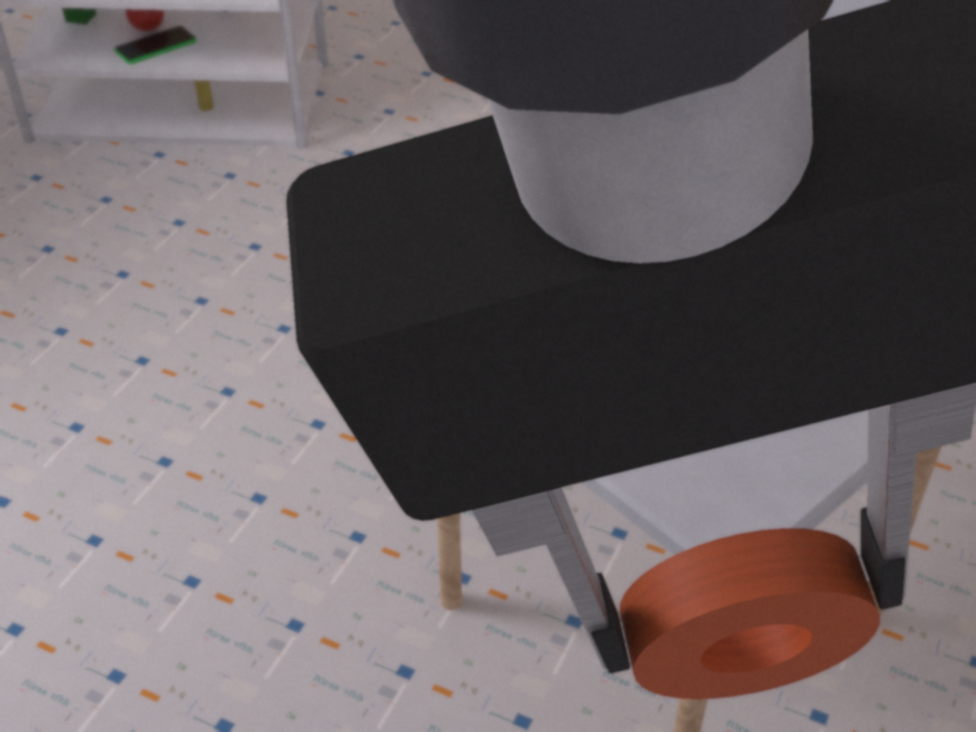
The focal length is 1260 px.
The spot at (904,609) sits 1.6m from the camera.
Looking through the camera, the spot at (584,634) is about 1.6m away.
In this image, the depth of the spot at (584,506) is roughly 1.8m.
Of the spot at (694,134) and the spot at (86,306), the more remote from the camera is the spot at (86,306).
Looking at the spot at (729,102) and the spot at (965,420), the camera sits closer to the spot at (729,102).
